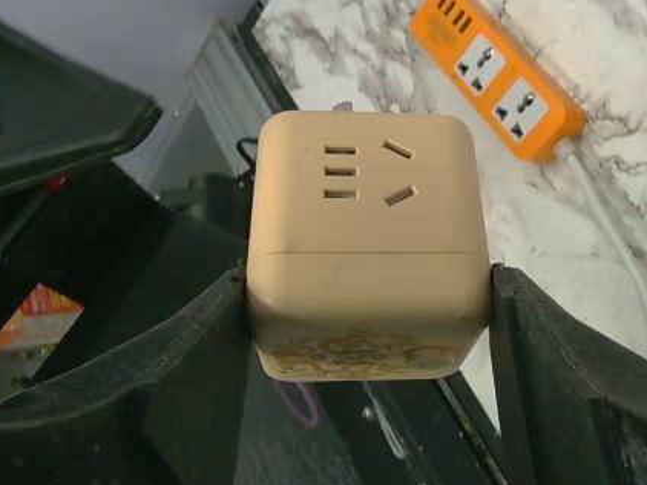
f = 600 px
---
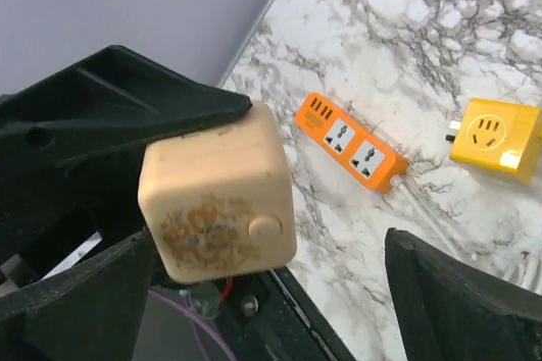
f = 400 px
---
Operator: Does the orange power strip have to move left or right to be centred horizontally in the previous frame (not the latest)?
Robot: left
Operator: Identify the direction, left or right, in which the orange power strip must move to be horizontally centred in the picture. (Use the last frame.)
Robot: left
